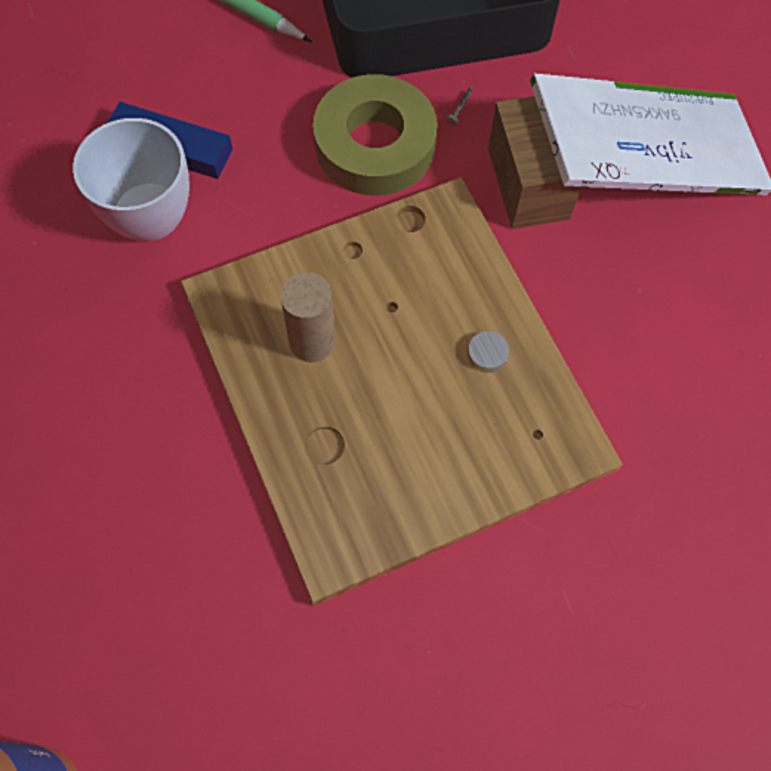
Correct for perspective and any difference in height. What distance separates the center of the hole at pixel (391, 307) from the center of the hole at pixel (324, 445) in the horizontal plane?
About 8.2cm.
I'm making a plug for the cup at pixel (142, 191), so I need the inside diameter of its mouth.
About 5.2cm.
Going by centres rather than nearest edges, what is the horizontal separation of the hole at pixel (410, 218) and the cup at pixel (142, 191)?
About 14.3cm.
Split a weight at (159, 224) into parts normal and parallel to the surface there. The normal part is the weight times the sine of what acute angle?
About 10 degrees.
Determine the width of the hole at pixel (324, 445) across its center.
About 2.0cm.
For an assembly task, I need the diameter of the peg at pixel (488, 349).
About 2.0cm.
